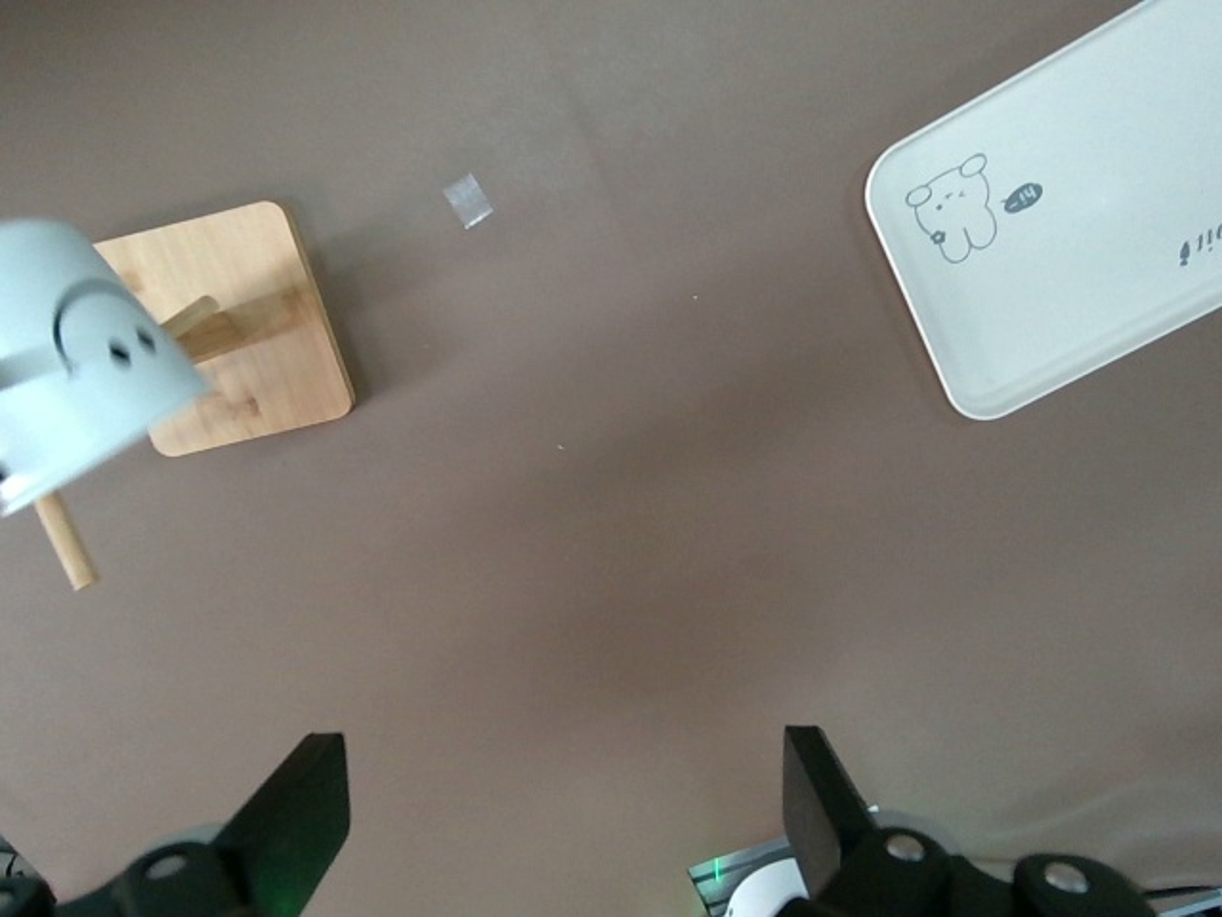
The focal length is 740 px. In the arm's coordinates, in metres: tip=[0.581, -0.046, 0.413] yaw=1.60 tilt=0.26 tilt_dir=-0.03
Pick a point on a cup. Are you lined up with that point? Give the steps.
Cup: at (77, 354)
Going straight down, the gripper lands at: (609, 360)
Gap right in the picture ≈ -0.195 m
Gap up in the picture ≈ 0.065 m
Picture right, in the arm's axes = (cos(yaw), sin(yaw)) = (cos(1.60), sin(1.60)) = (-0.029, 1.000)
Picture up, in the arm's axes = (-sin(yaw), cos(yaw)) = (-1.000, -0.029)
Move = gap right * picture right + gap up * picture up = -0.195 * (-0.029, 1.000) + 0.065 * (-1.000, -0.029) = (-0.059, -0.197) m
Target = tip + move = (0.581, -0.046) + (-0.059, -0.197) = (0.522, -0.243) m
Distance to move = sqrt((-0.059)^2 + (-0.197)^2) = 0.206 m
Lined up (within 0.02 m)? 0.206 >= 0.02, so no
